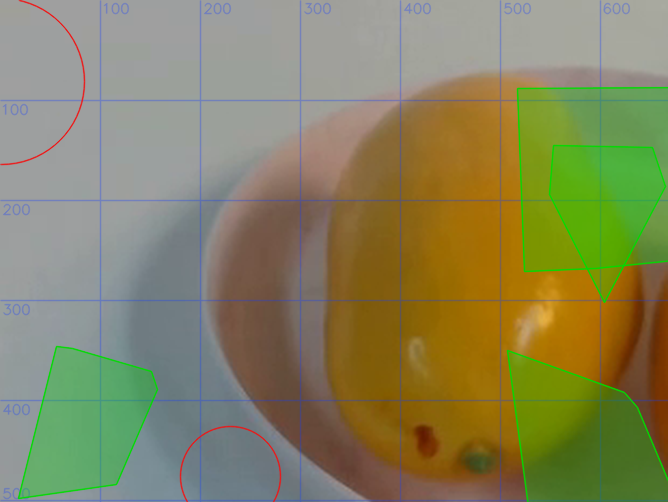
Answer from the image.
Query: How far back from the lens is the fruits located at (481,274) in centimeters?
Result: I'd say 24.9 cm.
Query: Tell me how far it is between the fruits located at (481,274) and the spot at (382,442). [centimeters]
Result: I get 3.8 cm.
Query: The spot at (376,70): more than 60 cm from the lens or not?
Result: no
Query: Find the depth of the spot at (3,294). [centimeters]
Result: 33.4 cm, roughly.
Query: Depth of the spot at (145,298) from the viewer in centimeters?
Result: Maybe 33.3 cm.
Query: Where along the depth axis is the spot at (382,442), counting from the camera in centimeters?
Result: 25.6 cm or so.
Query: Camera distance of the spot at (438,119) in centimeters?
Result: Depth: 28.6 cm.
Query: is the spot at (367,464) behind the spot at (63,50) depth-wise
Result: no
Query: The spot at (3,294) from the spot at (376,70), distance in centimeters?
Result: Around 15.1 cm, point to point.
